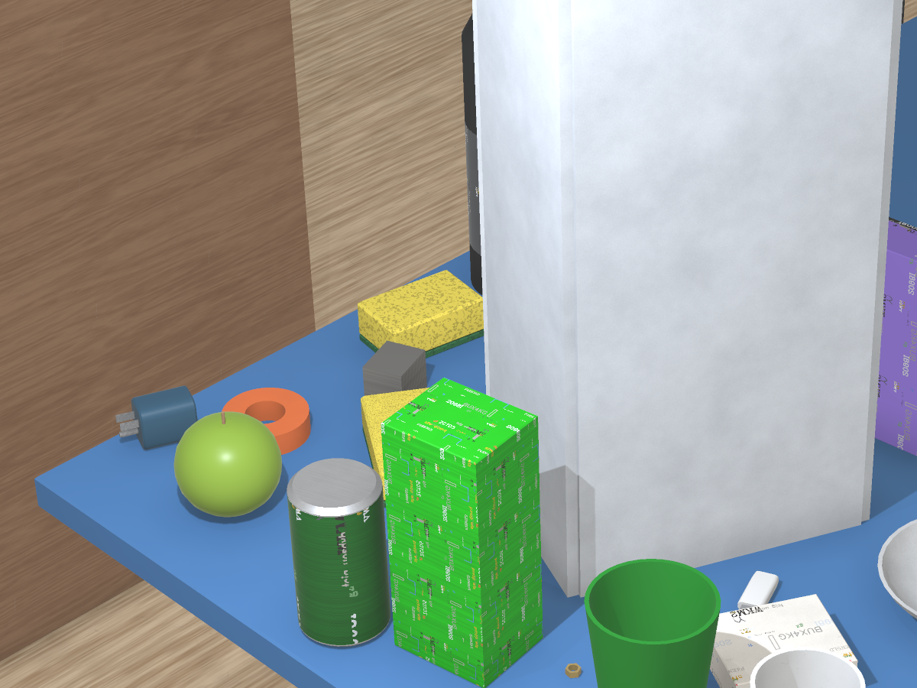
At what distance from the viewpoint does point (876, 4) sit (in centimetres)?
168.5

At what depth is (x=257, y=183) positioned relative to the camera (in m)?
3.234

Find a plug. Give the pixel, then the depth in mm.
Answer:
(160,417), 2017 mm

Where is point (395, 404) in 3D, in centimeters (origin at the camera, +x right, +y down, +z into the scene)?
(-4.9, 4.7, 201.7)

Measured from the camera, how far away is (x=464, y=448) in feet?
5.545

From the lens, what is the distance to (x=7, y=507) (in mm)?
3145

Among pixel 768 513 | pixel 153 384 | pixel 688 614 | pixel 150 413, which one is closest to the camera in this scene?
pixel 688 614

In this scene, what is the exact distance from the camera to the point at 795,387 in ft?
6.003

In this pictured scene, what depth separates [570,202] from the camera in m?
1.685

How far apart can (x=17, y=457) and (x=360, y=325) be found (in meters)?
1.090

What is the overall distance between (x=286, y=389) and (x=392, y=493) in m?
0.339

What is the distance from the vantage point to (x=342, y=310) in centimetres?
390.6

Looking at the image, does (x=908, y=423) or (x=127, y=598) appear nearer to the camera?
(x=908, y=423)

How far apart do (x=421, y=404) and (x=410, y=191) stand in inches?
97.83

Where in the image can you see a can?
[339,551]

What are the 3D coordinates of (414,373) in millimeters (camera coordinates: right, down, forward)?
(-35, 23, 2067)

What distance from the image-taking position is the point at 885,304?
1.944 metres

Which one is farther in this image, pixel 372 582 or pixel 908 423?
pixel 908 423

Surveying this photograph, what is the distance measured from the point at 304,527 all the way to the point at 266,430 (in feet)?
0.613
